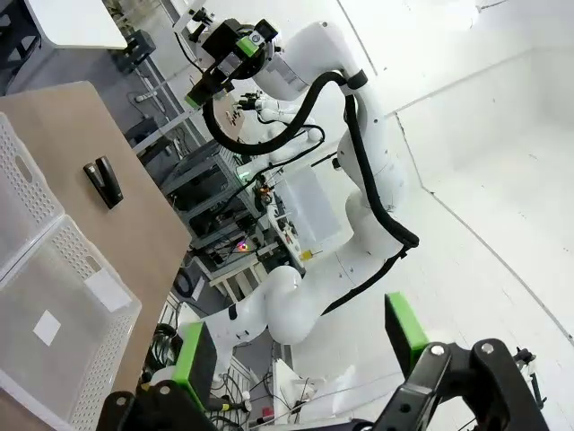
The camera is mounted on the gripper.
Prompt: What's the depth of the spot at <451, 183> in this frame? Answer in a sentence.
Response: The camera is 3.7 m from the spot at <451, 183>.

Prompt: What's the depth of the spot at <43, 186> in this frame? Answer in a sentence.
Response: The camera is 0.4 m from the spot at <43, 186>.

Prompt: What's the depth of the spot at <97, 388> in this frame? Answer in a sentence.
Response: The camera is 0.4 m from the spot at <97, 388>.

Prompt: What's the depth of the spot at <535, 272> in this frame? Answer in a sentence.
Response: The camera is 2.1 m from the spot at <535, 272>.

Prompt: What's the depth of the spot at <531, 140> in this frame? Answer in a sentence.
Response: The camera is 3.3 m from the spot at <531, 140>.

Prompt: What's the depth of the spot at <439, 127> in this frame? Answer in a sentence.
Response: The camera is 3.7 m from the spot at <439, 127>.

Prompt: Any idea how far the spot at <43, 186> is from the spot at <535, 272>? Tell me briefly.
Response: Approximately 3.0 m.

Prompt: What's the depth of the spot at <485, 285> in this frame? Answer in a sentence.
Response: I'd say 2.3 m.

